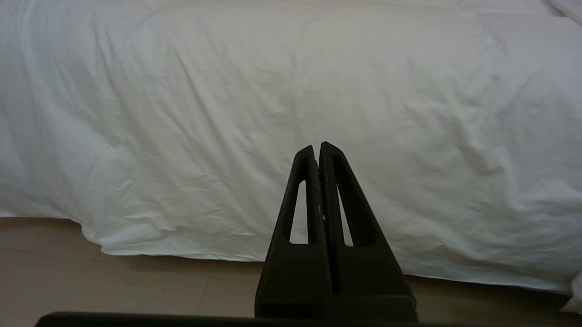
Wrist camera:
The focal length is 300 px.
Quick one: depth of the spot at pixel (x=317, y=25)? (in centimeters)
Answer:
49.3
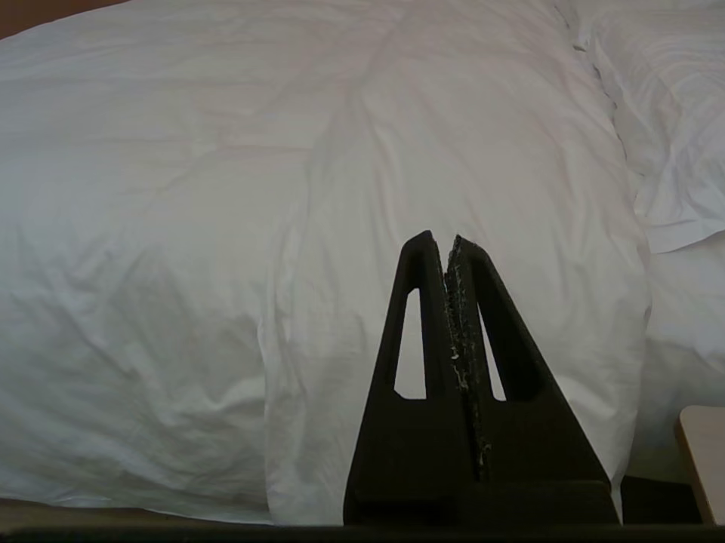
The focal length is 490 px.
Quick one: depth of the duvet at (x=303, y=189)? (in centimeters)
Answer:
58.9
